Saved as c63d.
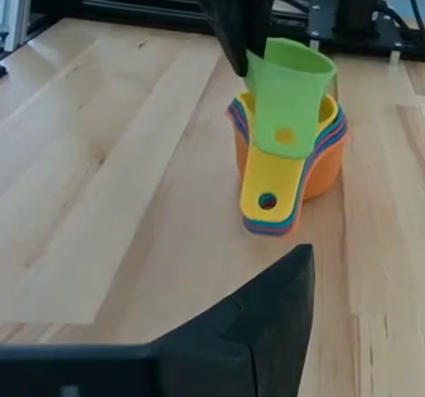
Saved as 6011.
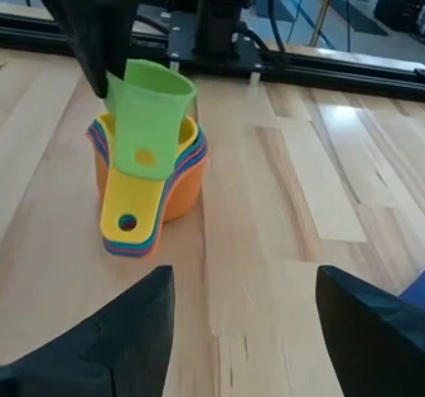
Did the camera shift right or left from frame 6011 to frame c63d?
left
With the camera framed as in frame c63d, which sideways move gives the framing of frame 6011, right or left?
right
